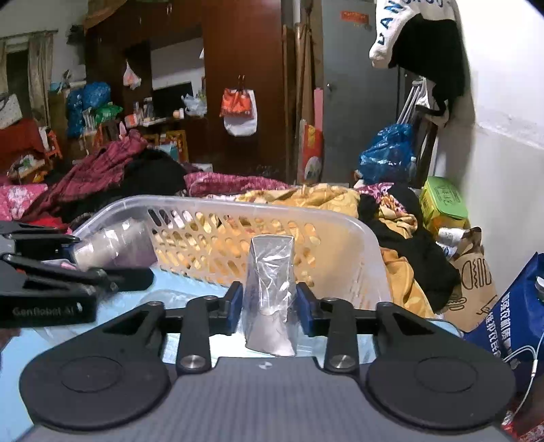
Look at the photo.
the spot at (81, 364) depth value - 1.6 in
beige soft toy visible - no
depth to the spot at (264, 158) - 91.3 in
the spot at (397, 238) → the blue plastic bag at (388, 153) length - 25.5 in
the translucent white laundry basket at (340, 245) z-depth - 9.0 in
